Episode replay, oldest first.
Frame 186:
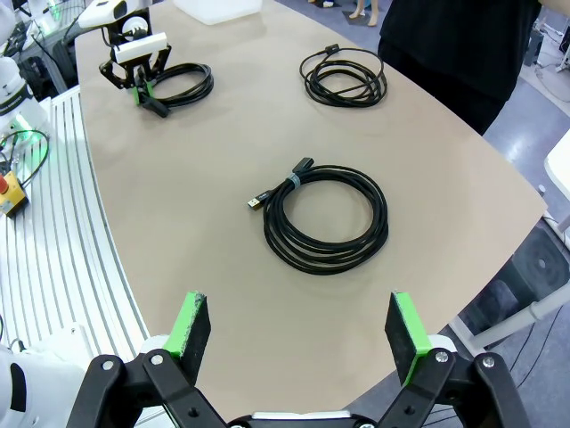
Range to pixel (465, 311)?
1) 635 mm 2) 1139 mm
2)
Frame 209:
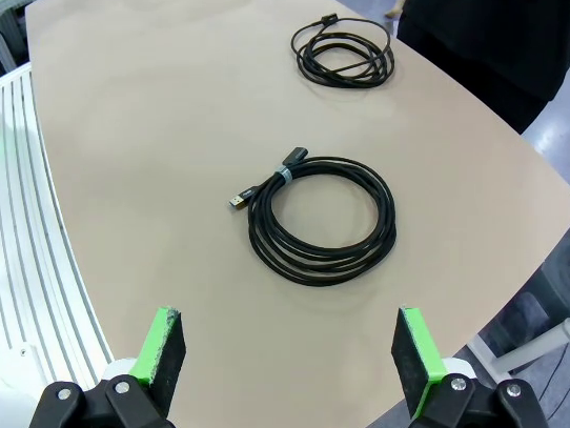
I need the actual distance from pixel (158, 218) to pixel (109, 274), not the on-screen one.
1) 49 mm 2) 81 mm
2)
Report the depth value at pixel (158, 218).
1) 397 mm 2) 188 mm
1)
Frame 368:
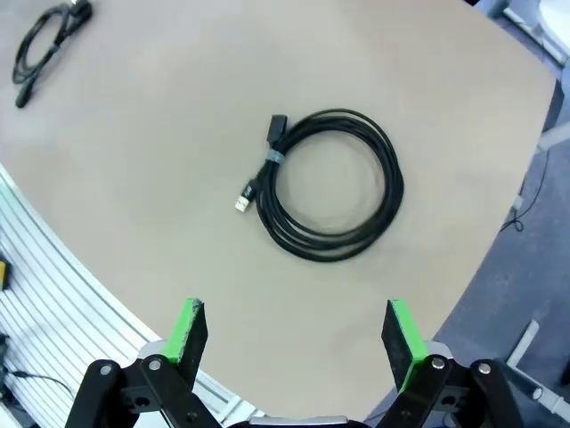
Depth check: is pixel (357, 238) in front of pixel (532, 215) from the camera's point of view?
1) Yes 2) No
1)
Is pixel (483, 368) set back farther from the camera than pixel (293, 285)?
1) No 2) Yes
1)
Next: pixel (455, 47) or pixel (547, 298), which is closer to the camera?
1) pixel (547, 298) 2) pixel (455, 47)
2)
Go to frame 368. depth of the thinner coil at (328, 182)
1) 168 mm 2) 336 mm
2)
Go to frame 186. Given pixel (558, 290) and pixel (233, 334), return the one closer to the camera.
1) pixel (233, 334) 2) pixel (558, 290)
1)
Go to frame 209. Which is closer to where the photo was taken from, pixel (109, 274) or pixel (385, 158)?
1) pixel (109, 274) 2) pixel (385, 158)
1)
